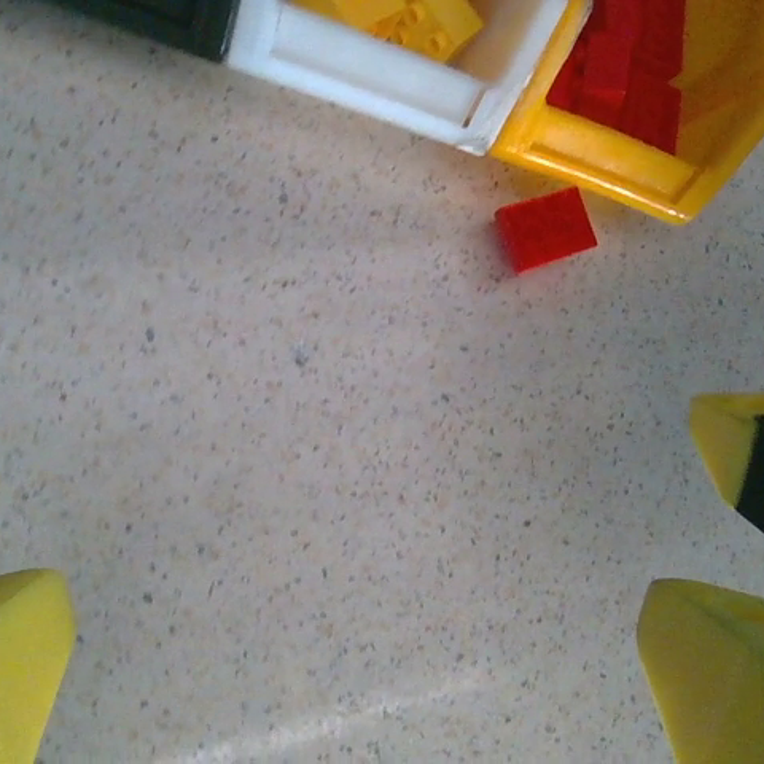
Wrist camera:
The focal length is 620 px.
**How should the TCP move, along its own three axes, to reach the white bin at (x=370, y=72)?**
right: 0.5 cm, up: 7.1 cm, forward: 21.6 cm

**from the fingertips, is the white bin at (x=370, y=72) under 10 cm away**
no

